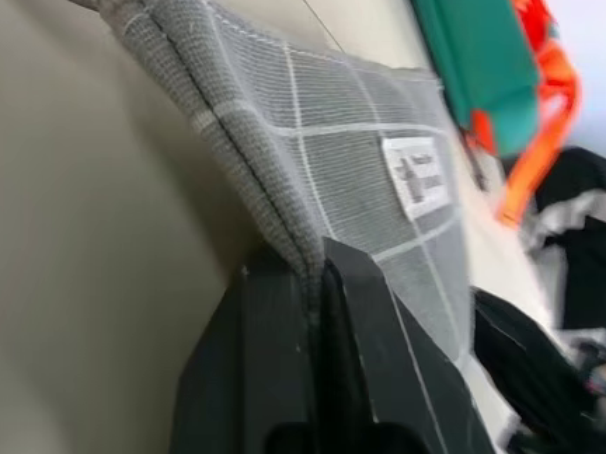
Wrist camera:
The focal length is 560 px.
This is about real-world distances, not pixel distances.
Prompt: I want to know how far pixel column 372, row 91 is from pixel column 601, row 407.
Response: 6.5 inches

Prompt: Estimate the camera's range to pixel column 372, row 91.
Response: 6.3 inches

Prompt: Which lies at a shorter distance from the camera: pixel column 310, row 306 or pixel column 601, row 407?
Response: pixel column 310, row 306

